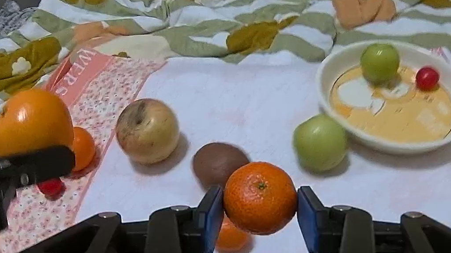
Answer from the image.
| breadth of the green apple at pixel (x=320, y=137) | 53 mm |
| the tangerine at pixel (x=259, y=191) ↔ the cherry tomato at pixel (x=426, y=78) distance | 346 mm |
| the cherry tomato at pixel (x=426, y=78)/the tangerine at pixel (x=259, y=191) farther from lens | the cherry tomato |
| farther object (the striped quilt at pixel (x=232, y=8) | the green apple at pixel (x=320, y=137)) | the striped quilt |
